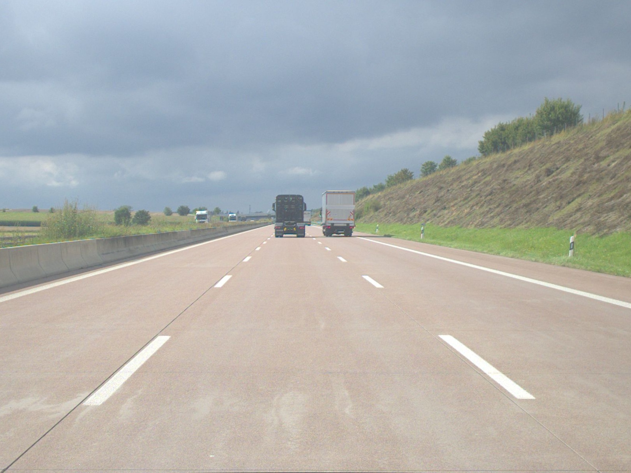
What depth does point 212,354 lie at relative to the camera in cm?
1477

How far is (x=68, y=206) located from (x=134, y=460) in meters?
39.2

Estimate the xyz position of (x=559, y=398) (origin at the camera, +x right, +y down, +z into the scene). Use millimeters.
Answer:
(2069, 1363, 11499)

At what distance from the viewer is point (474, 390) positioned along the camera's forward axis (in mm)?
11932

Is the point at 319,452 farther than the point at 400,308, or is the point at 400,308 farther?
the point at 400,308

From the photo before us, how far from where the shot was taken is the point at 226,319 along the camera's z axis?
1964 cm

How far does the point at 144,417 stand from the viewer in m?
10.1

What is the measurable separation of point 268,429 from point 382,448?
1069 mm

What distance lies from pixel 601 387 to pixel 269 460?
15.0 ft

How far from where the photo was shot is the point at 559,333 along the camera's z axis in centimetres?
1782

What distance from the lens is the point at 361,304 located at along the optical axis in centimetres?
2354

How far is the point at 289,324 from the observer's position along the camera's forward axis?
18905 mm

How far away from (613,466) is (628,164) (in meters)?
72.5

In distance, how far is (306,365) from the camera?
13.8 m

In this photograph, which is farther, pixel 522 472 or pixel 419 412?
pixel 419 412

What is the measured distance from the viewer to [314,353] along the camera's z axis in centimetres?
1504

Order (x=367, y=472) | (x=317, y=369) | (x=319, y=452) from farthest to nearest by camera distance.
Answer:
(x=317, y=369) > (x=319, y=452) > (x=367, y=472)

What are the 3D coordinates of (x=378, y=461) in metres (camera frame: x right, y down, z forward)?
(0.39, 1.39, 8.43)

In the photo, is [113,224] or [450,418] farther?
[113,224]

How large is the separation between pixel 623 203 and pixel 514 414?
186 feet

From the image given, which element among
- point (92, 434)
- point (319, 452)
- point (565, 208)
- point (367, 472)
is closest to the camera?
point (367, 472)

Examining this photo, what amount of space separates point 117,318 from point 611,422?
10.8 meters

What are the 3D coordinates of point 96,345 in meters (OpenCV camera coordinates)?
(-2.57, 1.27, 15.81)
